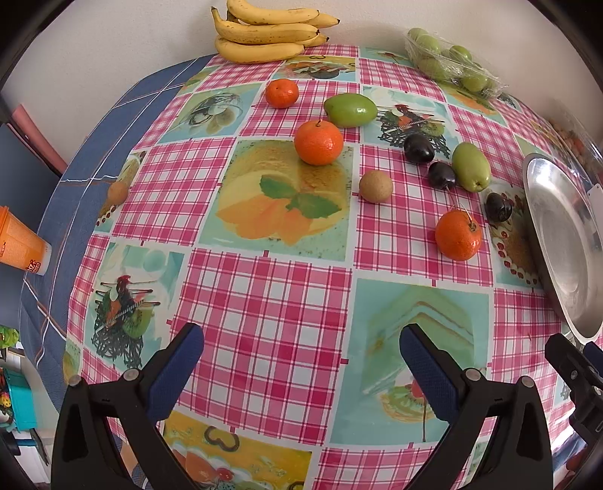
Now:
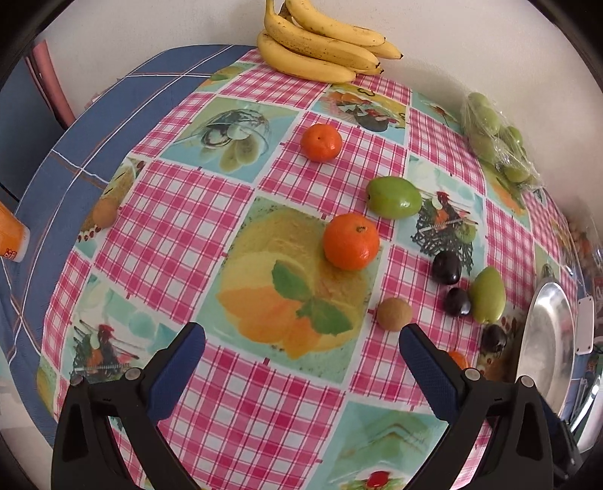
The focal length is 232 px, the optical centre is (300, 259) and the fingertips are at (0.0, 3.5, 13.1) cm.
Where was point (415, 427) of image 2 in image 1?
[446, 307]
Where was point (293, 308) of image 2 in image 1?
[282, 204]
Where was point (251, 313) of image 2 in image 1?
[246, 217]
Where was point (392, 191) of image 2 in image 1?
[345, 103]
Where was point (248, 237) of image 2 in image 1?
[236, 167]
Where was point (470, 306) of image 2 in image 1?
[453, 174]
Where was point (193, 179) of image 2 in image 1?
[187, 147]
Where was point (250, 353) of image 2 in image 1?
[250, 250]
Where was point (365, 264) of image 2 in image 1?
[334, 155]
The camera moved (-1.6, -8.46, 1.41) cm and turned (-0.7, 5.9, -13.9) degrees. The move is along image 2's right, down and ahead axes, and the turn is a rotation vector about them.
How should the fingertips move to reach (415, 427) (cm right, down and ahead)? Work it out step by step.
Same point in image 1: (446, 307)
Lens distortion: too large to triangulate
Depth ~ 13.6 cm
Right of the camera ~ 9.5 cm
Down from the camera ~ 13.9 cm
Offset = (right, down, depth) - fingertips = (9.5, 13.9, 13.6) - (0.0, 3.5, 13.1) = (9.5, 10.4, 0.5) cm
Between the fingers? no
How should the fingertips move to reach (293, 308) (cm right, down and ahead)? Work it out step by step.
Same point in image 1: (282, 204)
Lens distortion: small
Corrected for the turn = (282, 204) rotated by (0.7, -5.9, 13.9) degrees = (272, 195)
Shift in y = 195 - 308 = -113 px
Pixels from centre = 195 - 259 = -64 px
Depth = (focal length * move down - pixels from centre * move ahead) / shift = (232 * (-8.46) - (-64) * 1.41) / (-113) = (-1962.72 - (-90.24)) / (-113) = -1872.48 / (-113) = 16.6 cm
Right of the camera = (x - centre x) * depth / focal length = (293 - 300) * 16.6 / 232 = -0.5 cm
Down from the camera = (y - centre y) * depth / focal length = (308 - 259) * 16.6 / 232 = 3.5 cm
Offset = (right, down, depth) - fingertips = (-0.5, 3.5, 16.6) - (0.0, 3.5, 13.1) = (-0.5, 0.0, 3.5) cm
Between the fingers? no
